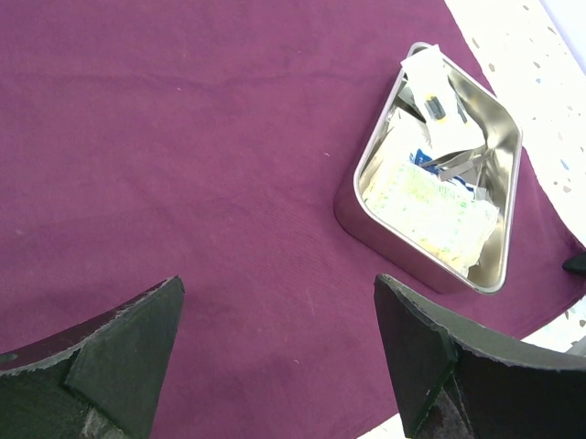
To get the cloth at (181, 137) out of the picture by the longest sideways route, do I slide it left or right?

right

If the photo were rotated 180 degrees, which side would the cloth at (181, 137) end up on, left or right?

right

Suppose the image is mirrored so that its left and right trade places. Is the small white packet at (454, 132) then on the left or right side?

left

